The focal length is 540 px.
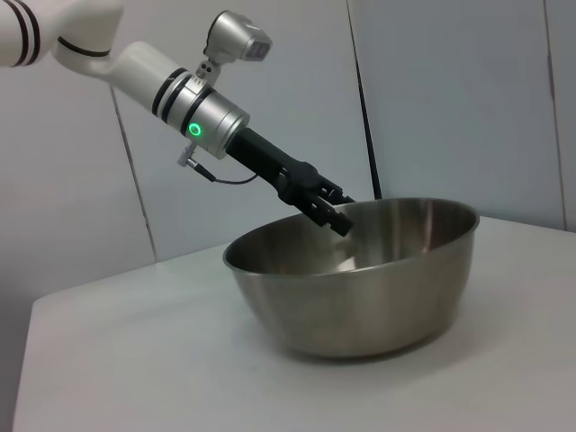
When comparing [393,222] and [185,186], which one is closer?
[393,222]

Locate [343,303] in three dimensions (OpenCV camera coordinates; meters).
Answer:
(0.036, 0.063, 0.397)

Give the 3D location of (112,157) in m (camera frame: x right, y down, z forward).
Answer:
(-0.273, -0.089, 0.821)

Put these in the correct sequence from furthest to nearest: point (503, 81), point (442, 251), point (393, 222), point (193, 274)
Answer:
point (193, 274), point (503, 81), point (393, 222), point (442, 251)

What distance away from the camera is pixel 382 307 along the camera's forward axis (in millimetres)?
400

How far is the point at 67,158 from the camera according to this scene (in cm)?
79.7

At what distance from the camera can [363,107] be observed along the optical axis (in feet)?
3.220

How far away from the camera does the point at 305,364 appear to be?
45.2cm

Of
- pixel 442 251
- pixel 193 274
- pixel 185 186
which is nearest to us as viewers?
pixel 442 251

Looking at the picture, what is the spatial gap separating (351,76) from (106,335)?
0.606 meters

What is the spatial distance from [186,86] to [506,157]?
422 millimetres

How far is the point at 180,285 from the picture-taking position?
0.732m

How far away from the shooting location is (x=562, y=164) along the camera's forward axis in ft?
2.069

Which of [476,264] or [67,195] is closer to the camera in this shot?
[476,264]

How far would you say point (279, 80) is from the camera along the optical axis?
90.9 cm

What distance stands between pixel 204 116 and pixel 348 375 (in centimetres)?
27.1

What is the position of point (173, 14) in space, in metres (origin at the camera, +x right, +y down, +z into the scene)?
(-0.181, -0.304, 0.825)

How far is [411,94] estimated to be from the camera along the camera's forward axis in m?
0.849

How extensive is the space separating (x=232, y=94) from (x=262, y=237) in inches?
15.16

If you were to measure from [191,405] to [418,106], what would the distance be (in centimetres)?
59.2

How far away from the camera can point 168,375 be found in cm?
47.9

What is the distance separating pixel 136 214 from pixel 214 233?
0.130m
